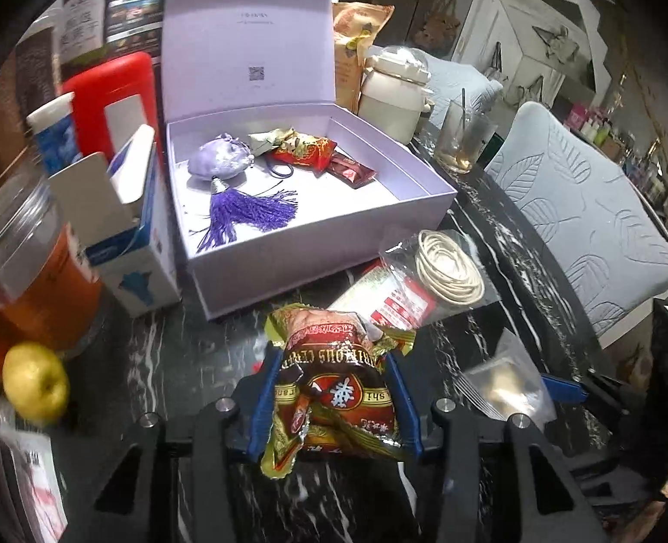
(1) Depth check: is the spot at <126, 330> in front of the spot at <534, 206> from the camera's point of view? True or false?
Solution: true
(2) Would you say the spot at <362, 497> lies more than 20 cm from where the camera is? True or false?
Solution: false
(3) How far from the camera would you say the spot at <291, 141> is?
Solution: 26.9 cm
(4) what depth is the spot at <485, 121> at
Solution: 30.5 cm
